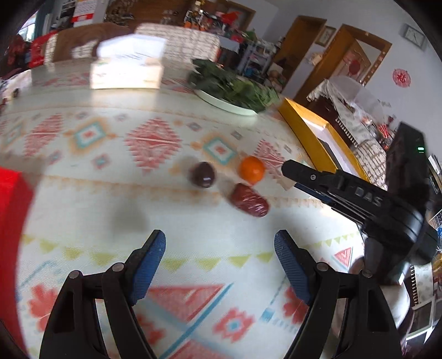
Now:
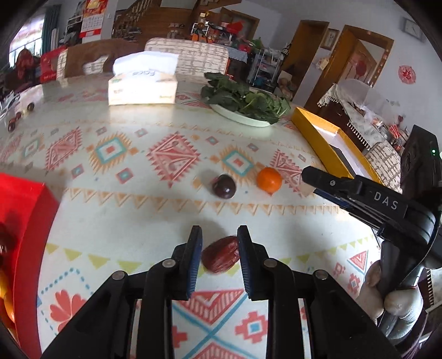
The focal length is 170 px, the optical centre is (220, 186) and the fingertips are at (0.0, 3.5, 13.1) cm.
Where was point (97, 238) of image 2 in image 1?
[71, 228]
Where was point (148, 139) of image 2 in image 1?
[128, 124]
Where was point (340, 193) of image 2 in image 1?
[320, 187]
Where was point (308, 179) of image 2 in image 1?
[289, 173]
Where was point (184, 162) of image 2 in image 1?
[163, 149]
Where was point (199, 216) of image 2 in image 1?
[175, 206]
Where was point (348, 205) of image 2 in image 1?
[330, 199]
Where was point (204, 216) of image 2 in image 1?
[181, 206]
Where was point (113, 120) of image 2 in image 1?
[95, 104]
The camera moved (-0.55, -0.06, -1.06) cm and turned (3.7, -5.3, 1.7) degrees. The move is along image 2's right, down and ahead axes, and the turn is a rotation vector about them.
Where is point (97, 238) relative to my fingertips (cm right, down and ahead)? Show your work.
Match in image 1: (71, 228)
Lens distortion: too large to triangulate
Depth by eye ~ 12.4 cm
Right of the camera ~ -11.6 cm
Down from the camera ~ 4.9 cm
Offset = (right, down, depth) - fingertips = (-11.6, 4.9, 12.4) - (0.0, 3.5, 13.1) = (-11.6, 1.4, -0.7) cm
Between the fingers? no
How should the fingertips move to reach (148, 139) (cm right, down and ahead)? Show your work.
Match in image 1: (128, 124)
Lens distortion: too large to triangulate
Depth by eye ~ 22.7 cm
Right of the camera ~ -10.6 cm
Down from the camera ~ -6.9 cm
Offset = (right, down, depth) - fingertips = (-10.6, -6.9, 22.7) - (0.0, 3.5, 13.1) = (-10.6, -10.4, 9.6) cm
Between the fingers? no
